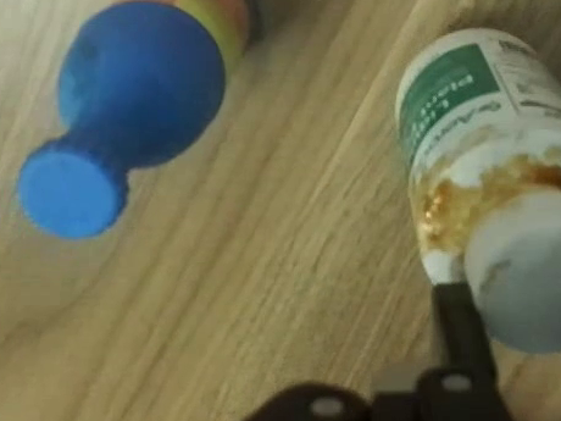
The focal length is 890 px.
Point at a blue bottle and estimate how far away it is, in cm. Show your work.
Position in the image: (157, 48)
Edge pixels: (66, 57), (204, 128)
Size in the image = sqrt((204 - 66)**2 + (128 - 57)**2) = 155 px
Actual size ~ 3.0 cm
Distance = focal length * actual size / size in the image = 890 * 3.0 / 155 = 17.2 cm
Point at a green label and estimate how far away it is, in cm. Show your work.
Position in the image: (455, 78)
Edge pixels: (400, 128), (486, 58)
Size in the image = sqrt((486 - 400)**2 + (128 - 58)**2) = 111 px
Actual size ~ 2.6 cm
Distance = focal length * actual size / size in the image = 890 * 2.6 / 111 = 20.8 cm
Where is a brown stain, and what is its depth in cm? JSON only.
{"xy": [455, 206], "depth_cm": 17.1}
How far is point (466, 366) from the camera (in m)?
0.13
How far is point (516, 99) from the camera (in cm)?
18.5
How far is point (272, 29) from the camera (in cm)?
24.5
